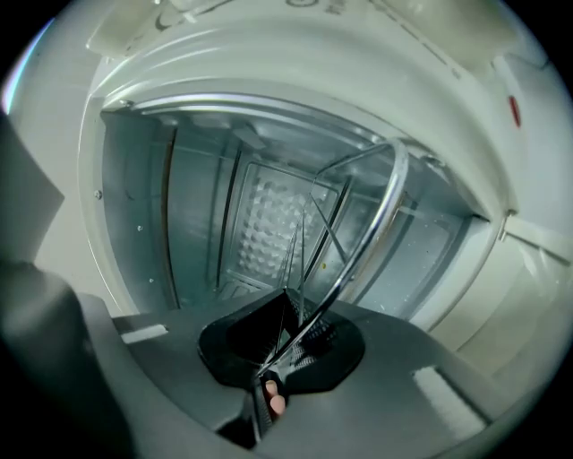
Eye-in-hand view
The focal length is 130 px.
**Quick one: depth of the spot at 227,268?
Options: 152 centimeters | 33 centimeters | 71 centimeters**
33 centimeters

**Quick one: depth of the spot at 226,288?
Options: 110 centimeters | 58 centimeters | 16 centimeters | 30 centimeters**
30 centimeters

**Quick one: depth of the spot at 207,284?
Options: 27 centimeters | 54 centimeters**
27 centimeters

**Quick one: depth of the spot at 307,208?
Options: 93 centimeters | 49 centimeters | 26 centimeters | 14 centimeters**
26 centimeters

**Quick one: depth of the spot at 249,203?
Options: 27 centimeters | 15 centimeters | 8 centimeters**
27 centimeters

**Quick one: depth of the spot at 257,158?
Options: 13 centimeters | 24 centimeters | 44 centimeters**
24 centimeters

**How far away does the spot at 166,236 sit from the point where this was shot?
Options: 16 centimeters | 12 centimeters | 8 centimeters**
12 centimeters

